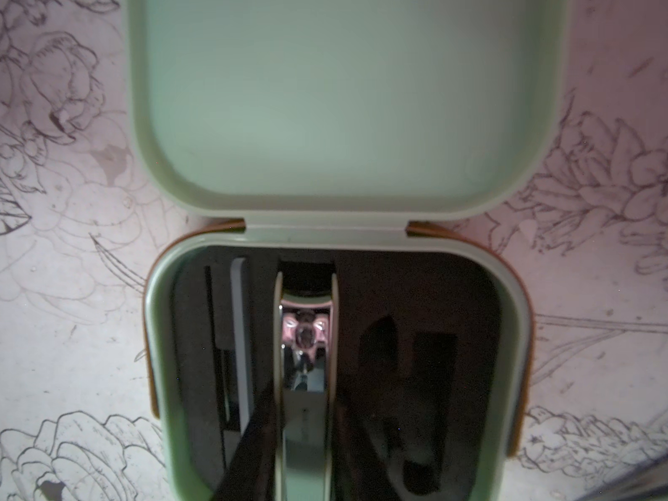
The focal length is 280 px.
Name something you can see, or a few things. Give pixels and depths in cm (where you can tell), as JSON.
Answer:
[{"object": "open case", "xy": [515, 347]}, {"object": "slim clipper", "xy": [305, 338], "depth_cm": 7.8}]

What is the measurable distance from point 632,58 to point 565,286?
0.060m

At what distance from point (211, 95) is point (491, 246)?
0.095m

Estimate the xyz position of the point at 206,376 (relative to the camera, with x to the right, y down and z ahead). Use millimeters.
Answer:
(-43, 39, 91)

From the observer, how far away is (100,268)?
0.321 ft

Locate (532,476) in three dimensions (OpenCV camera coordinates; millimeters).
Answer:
(72, 78, 115)

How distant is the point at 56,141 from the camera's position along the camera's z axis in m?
0.087

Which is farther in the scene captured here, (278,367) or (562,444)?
(562,444)

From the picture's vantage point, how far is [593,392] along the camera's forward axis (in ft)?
0.348

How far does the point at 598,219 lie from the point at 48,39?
178 mm

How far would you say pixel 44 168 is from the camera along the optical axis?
0.089 meters

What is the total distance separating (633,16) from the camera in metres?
0.080

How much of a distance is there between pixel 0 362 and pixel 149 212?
0.100 metres

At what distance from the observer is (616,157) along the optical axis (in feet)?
0.289

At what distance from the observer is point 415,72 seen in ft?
0.256

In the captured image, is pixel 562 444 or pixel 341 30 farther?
pixel 562 444

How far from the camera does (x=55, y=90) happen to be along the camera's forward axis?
0.273 ft

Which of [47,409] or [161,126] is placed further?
[47,409]
